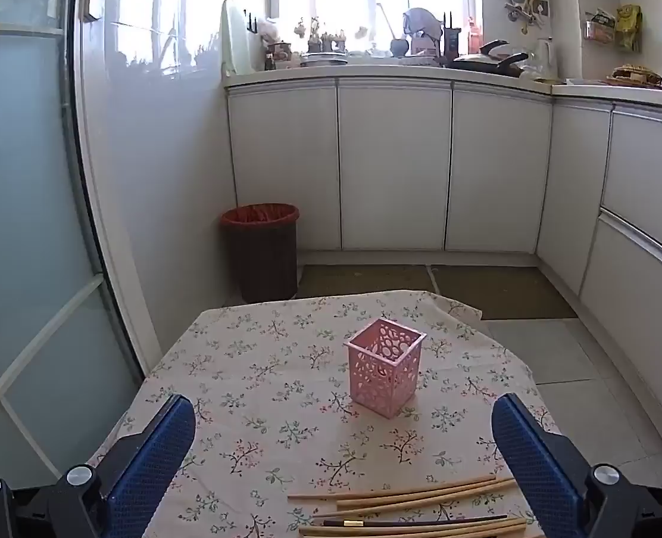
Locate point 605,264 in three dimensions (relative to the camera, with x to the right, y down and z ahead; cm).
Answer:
(80.9, -3.1, 86.6)

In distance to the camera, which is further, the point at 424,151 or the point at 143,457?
the point at 424,151

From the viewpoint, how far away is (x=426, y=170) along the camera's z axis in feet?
4.21

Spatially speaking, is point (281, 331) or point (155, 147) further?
point (155, 147)

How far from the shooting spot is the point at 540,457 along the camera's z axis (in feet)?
0.24

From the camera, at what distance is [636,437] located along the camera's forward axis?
0.59 metres

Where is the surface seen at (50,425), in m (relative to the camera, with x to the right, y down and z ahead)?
(-0.362, 0.189, 0.336)

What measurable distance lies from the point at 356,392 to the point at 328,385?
5.8 centimetres

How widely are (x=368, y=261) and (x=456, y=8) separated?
1.45m

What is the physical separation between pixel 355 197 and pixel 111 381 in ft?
3.48

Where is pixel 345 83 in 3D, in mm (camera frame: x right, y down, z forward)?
(45, -650, 1169)

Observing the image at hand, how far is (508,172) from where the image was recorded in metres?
1.25

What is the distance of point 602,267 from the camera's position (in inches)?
34.82

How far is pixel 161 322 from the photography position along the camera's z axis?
2.741 ft

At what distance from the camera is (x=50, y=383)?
353mm

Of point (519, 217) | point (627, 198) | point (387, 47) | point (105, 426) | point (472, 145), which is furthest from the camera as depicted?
point (387, 47)

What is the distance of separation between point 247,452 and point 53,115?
50.8 cm

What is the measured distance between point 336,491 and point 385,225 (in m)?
1.14

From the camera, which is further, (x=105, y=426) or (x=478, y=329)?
(x=478, y=329)

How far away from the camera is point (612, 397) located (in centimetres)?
72.8

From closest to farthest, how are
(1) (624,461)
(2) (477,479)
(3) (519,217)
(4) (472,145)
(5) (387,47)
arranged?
(2) (477,479), (1) (624,461), (4) (472,145), (3) (519,217), (5) (387,47)

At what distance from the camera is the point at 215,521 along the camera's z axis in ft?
1.04

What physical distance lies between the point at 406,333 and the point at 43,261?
0.49 metres
